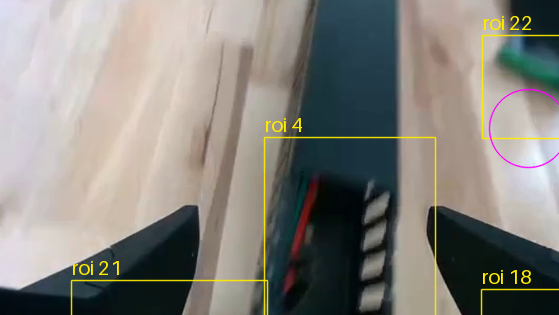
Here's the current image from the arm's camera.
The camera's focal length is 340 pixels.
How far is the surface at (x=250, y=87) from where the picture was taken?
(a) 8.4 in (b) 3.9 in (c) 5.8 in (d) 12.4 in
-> a
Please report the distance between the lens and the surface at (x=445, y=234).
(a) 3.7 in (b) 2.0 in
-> a
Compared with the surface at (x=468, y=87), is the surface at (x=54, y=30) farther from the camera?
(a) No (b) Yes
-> a
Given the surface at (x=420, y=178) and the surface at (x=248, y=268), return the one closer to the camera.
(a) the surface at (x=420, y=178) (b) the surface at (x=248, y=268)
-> b
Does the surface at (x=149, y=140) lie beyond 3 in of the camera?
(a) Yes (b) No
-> a
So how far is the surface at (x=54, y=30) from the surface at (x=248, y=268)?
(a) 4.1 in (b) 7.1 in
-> b
